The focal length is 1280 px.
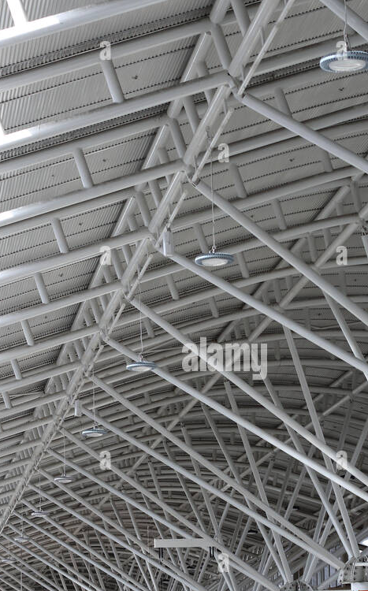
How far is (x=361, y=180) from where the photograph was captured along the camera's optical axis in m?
23.0

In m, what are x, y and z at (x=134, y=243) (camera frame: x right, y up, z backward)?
(-0.80, 0.85, -20.98)

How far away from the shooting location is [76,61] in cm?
1400

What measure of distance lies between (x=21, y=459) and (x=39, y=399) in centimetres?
817

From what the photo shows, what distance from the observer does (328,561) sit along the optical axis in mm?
36401

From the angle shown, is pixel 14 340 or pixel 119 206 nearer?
pixel 119 206

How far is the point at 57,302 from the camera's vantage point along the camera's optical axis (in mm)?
21948

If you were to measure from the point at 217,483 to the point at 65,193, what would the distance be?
1379 inches

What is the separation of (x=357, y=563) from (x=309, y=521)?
73.9 ft

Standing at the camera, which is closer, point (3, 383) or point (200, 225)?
point (200, 225)

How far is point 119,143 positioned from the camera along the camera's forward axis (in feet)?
59.2

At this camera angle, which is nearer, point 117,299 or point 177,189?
point 177,189

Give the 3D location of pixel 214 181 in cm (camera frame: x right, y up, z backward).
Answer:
(49, 179, -2038)

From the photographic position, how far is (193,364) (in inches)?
1283

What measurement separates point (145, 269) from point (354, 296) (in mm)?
9756

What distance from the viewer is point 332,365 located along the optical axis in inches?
1403

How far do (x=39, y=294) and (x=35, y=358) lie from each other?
557 cm

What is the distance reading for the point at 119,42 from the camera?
47.8ft

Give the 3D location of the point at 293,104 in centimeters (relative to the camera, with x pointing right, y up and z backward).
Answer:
(159, 277, -1883)

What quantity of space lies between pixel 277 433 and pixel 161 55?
29.8 meters

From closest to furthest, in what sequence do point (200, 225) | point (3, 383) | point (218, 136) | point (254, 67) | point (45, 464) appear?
point (254, 67) → point (218, 136) → point (200, 225) → point (3, 383) → point (45, 464)

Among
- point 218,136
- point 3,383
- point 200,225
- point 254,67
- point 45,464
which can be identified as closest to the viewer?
point 254,67

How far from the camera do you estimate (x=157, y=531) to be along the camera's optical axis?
232 feet
